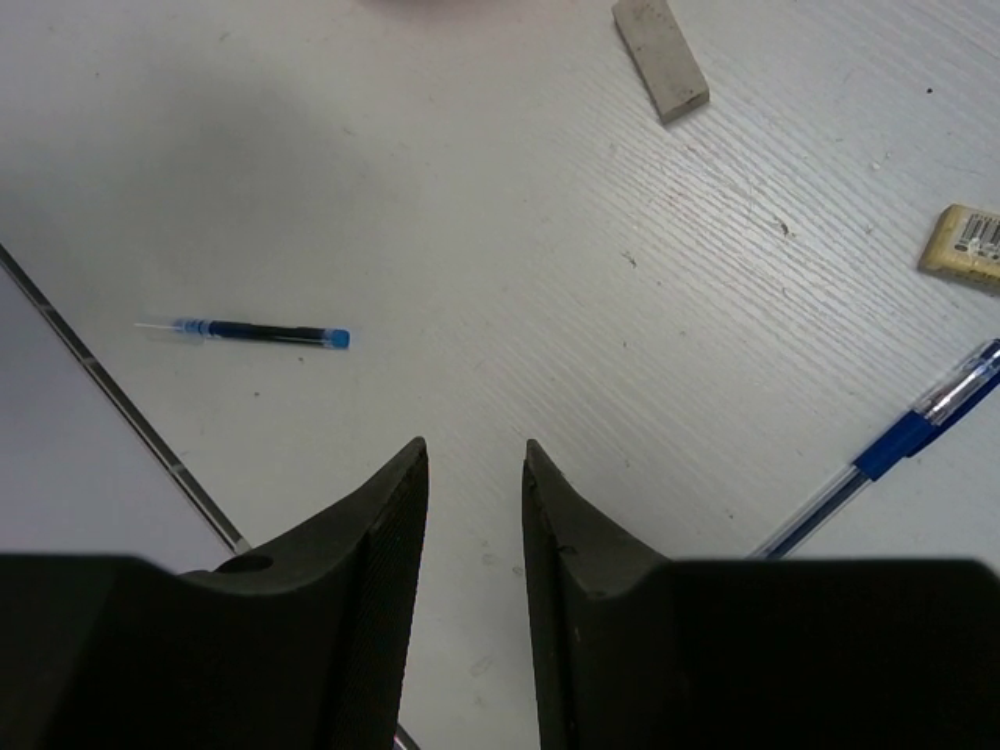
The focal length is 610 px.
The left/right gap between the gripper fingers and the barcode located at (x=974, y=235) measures 17.2 cm to the right.
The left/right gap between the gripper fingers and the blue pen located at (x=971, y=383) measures 17.6 cm to the right.
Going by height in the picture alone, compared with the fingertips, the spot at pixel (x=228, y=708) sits lower.
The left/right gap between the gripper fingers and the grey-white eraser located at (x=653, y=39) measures 6.8 cm to the right.
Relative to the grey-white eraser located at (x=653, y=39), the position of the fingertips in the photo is lower.
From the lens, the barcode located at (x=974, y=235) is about 21.2 cm away.
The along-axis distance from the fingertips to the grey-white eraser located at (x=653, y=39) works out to 18.8 cm.
